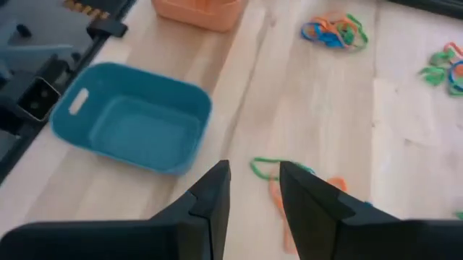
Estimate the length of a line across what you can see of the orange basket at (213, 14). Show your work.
Actual size ≈ 12.8 cm
Edge pixels: (161, 15), (239, 15)
Size in the image = 239 − 161 = 78 px
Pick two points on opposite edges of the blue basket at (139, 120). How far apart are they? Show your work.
Actual size ≈ 10.8 cm
Edge pixels: (117, 159), (143, 71)
Size in the image = √((143 − 117)² + (159 − 71)²) = 92 px
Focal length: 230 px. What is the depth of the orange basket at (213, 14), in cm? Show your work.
Depth = focal length × actual size ÷ size in the image = 230 × 12.8 ÷ 78 = 37.7 cm
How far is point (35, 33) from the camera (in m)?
1.371
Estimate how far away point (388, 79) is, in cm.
37.8
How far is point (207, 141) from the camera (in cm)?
30.2
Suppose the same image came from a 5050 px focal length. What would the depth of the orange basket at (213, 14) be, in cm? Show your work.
Depth = focal length × actual size ÷ size in the image = 5050 × 12.8 ÷ 78 = 828.7 cm
